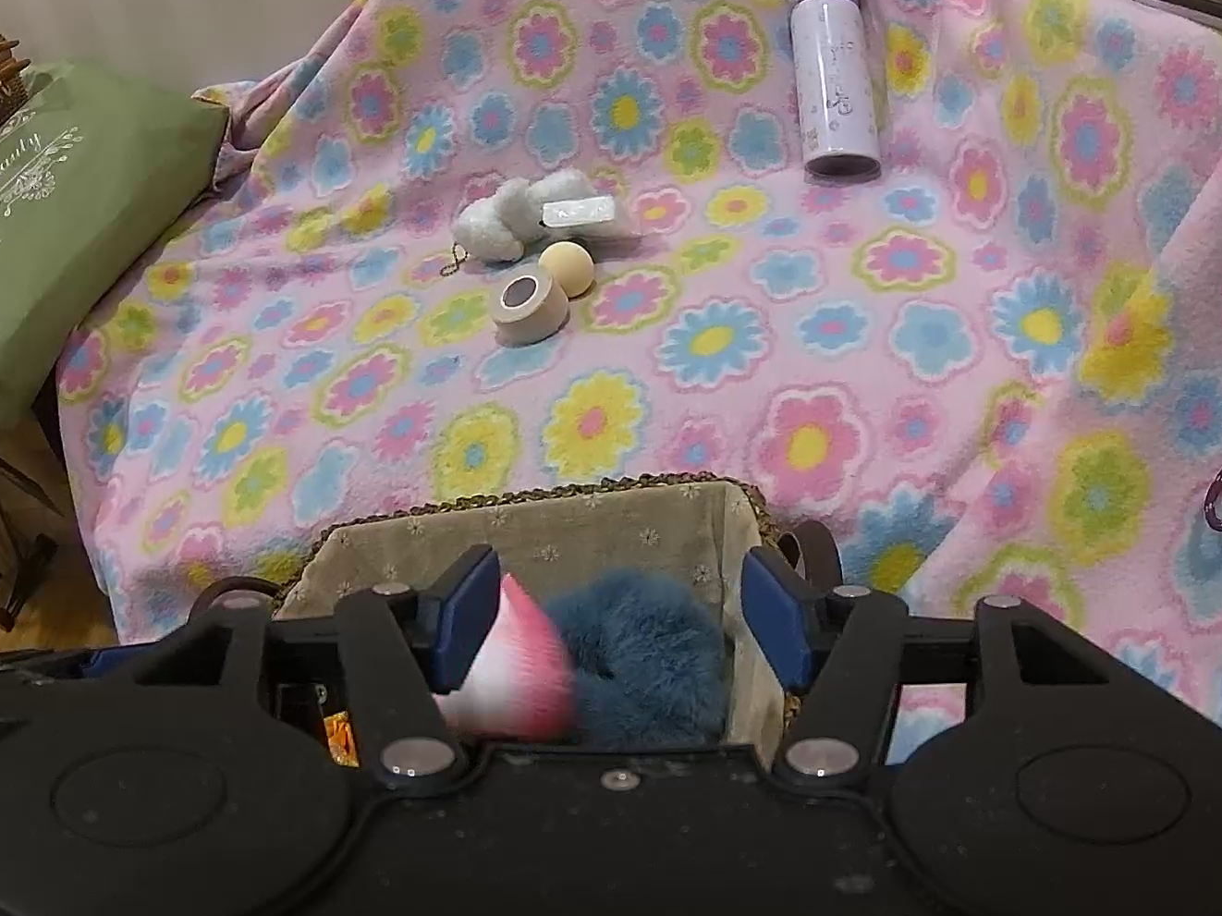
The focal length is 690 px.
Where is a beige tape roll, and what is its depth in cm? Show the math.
Position in the image: (531, 305)
Edges: (495, 323), (562, 289)
Apparent size = sqrt((562 - 495)^2 + (323 - 289)^2) = 75 px
Physical size ≈ 4.7 cm
Distance = focal length * physical size / apparent size = 690 * 4.7 / 75 = 43.2 cm
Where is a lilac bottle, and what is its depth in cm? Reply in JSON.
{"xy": [835, 96], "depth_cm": 49.1}
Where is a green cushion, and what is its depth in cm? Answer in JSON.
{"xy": [79, 222], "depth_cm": 48.1}
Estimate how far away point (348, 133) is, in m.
0.621
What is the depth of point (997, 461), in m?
0.289
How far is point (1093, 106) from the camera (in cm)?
27.6
